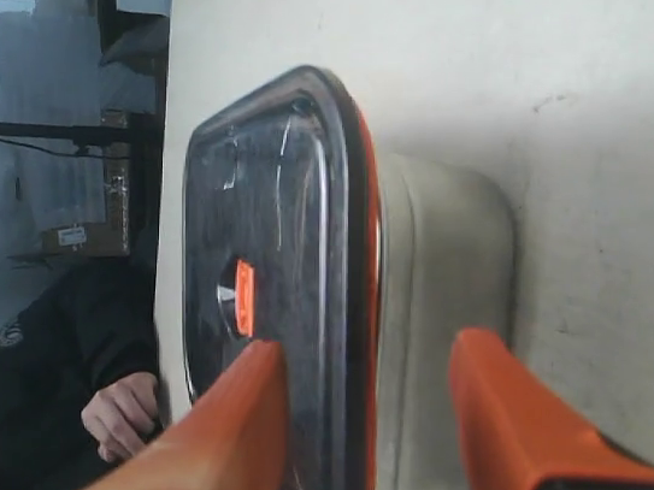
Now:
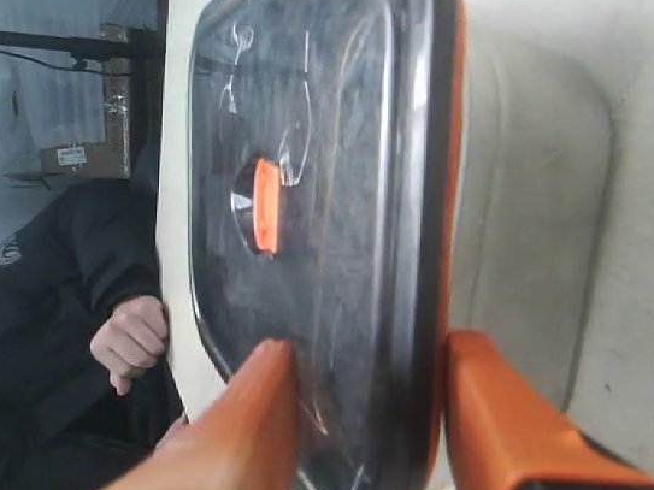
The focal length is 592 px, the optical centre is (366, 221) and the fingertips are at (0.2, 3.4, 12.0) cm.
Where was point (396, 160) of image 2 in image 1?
[330, 273]
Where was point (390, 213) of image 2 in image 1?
[328, 311]
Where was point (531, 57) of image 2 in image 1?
[441, 173]
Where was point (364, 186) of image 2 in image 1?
[310, 289]
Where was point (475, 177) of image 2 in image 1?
[397, 278]
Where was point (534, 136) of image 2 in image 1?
[445, 237]
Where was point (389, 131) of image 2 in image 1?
[325, 250]
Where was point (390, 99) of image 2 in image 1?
[326, 225]
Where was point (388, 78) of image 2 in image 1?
[323, 210]
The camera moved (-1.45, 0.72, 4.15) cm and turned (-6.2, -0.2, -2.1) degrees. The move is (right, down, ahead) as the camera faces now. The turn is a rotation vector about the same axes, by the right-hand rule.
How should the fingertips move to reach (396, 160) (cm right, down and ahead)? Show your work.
In image 1: (330, 273)
Lens distortion: small
Corrected for the turn = (330, 273) rotated by (6.2, 0.2, 2.1) degrees = (331, 208)
Parallax in x = 331 − 396 = -65 px
Pixels from centre = 331 − 366 = -35 px
Depth = (focal length × move right − pixels from centre × move ahead) ÷ parallax = (592 × (-1.45) − (-35) × 4.15) ÷ (-65) = (-858.4 − (-145.25)) ÷ (-65) = -713.15 ÷ (-65) = 11.0 cm
Right of the camera = (x − centre x) × depth ÷ focal length = (396 − 366) × 11.0 ÷ 592 = 0.6 cm
Down from the camera = (y − centre y) × depth ÷ focal length = (160 − 221) × 11.0 ÷ 592 = -1.1 cm
From the fingertips = (right, down, depth) − fingertips = (0.6, -1.1, 11.0) − (0.2, 3.4, 12.0) = (0.4, -4.5, -1.0) cm
Between the fingers? no
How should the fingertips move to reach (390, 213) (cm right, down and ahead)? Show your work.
In image 1: (328, 311)
Lens distortion: small
Corrected for the turn = (328, 311) rotated by (6.2, 0.2, 2.1) degrees = (328, 245)
Parallax in x = 328 − 390 = -62 px
Pixels from centre = 328 − 366 = -38 px
Depth = (focal length × move right − pixels from centre × move ahead) ÷ parallax = (592 × (-1.45) − (-38) × 4.15) ÷ (-62) = (-858.4 − (-157.7)) ÷ (-62) = -700.7 ÷ (-62) = 11.3 cm
Right of the camera = (x − centre x) × depth ÷ focal length = (390 − 366) × 11.3 ÷ 592 = 0.5 cm
Down from the camera = (y − centre y) × depth ÷ focal length = (213 − 221) × 11.3 ÷ 592 = -0.2 cm
From the fingertips = (right, down, depth) − fingertips = (0.5, -0.2, 11.3) − (0.2, 3.4, 12.0) = (0.3, -3.6, -0.7) cm
Between the fingers? no
